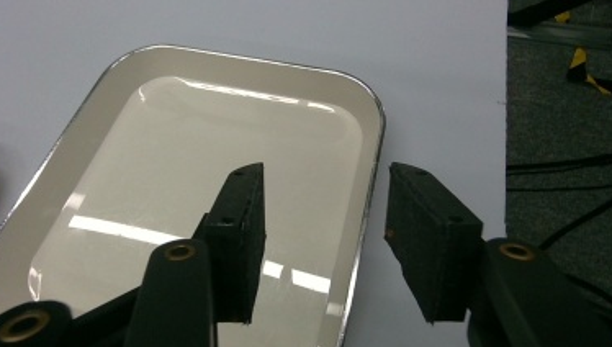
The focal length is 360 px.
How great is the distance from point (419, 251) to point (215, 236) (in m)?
0.045

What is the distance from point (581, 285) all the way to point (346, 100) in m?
0.813

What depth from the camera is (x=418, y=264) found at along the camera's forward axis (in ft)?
0.269

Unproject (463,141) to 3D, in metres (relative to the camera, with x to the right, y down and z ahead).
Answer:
(0.078, -0.016, 0.177)

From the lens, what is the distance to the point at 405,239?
0.089 meters

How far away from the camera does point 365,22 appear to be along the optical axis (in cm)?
21.9

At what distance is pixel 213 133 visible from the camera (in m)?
0.186

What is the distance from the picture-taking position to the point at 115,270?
155mm

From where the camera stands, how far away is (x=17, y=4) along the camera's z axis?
244 mm

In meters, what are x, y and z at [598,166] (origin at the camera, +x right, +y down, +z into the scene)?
(0.684, -0.017, 0.844)

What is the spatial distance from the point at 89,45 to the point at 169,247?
212 millimetres

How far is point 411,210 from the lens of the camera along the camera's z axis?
8.4 centimetres

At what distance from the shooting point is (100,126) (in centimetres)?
18.4

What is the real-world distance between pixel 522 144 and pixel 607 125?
0.221 m

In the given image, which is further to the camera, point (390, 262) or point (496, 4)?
point (496, 4)

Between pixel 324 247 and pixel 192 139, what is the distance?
8.9 cm

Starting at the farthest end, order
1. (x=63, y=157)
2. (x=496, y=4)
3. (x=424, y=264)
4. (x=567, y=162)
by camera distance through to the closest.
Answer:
(x=567, y=162) → (x=496, y=4) → (x=63, y=157) → (x=424, y=264)

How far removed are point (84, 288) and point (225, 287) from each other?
0.374 feet

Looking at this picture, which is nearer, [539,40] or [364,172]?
[364,172]

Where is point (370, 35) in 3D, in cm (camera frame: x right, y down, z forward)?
(3.9, -8.3, 21.3)

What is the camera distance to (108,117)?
18.8cm

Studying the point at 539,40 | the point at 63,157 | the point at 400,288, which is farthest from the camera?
the point at 539,40

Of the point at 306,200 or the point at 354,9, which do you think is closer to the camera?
the point at 306,200
